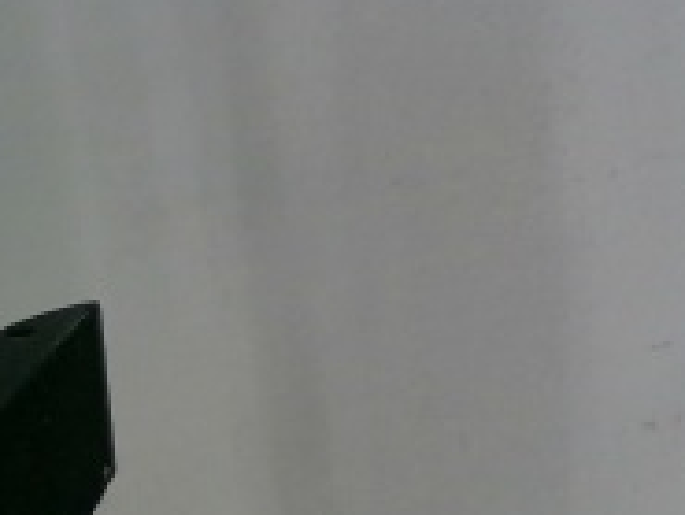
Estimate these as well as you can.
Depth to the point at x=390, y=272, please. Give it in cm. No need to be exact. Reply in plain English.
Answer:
Its depth is about 24 centimetres.
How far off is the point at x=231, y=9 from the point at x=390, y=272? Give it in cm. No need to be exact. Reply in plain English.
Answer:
approx 9 centimetres
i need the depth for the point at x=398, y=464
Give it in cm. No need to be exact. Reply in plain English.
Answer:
I'd estimate 25 centimetres.
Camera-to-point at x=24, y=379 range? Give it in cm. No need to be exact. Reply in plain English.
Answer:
Approximately 8 centimetres.
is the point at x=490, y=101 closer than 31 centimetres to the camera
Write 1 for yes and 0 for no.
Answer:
1
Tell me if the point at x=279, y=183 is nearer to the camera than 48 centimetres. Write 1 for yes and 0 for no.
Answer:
1
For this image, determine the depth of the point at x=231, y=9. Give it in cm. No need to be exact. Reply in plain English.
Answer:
The point at x=231, y=9 sits about 23 centimetres away.
